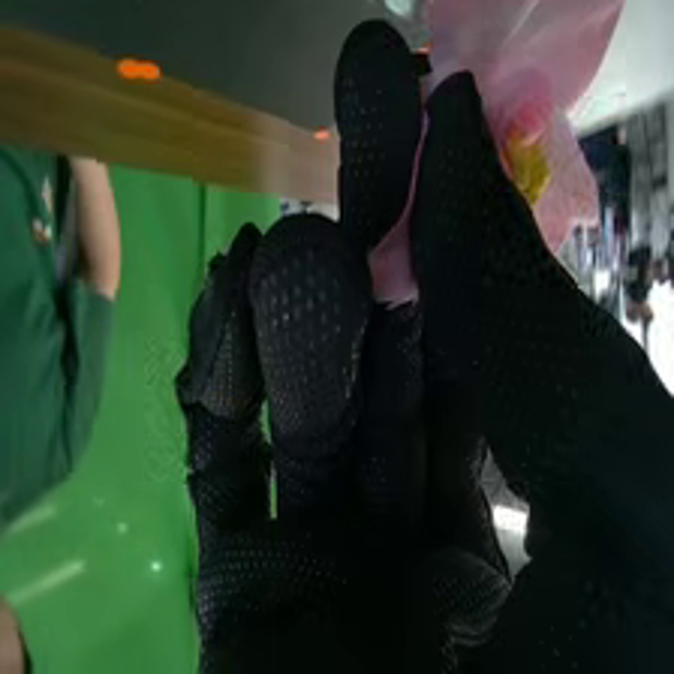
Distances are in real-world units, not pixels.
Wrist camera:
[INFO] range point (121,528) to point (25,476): 50.1 centimeters
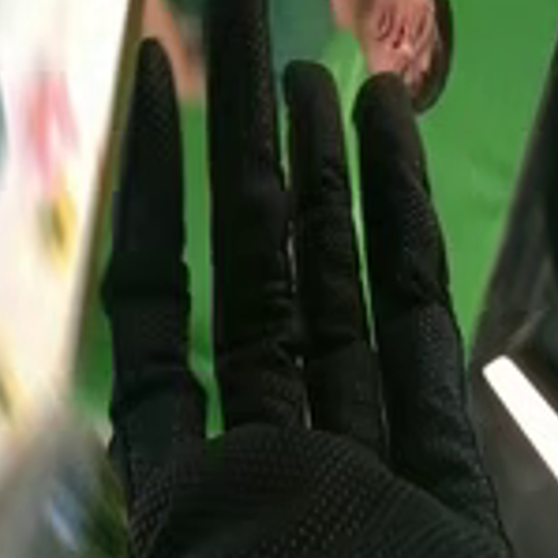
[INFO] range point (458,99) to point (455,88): 2.3 centimeters
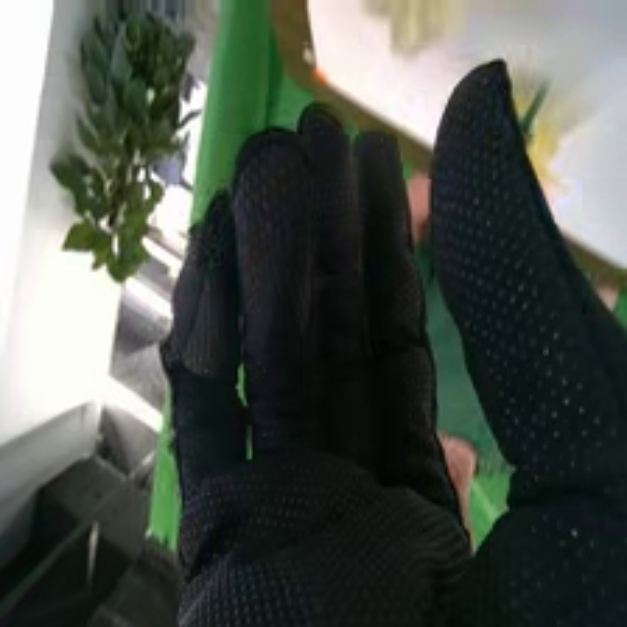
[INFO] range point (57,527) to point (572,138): 319.8 centimeters
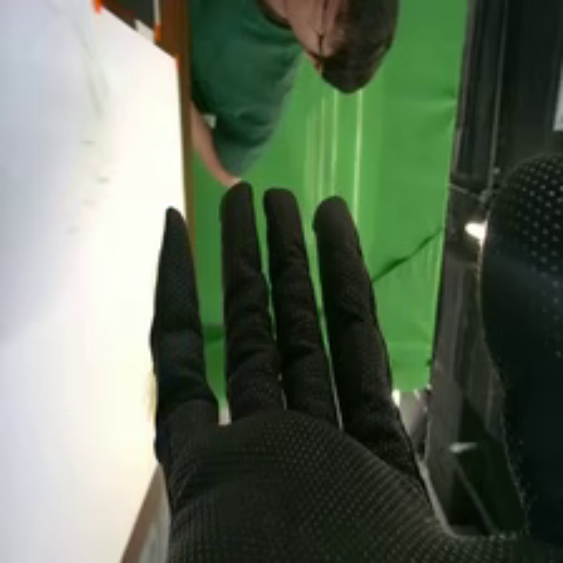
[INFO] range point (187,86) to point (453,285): 254.7 centimeters
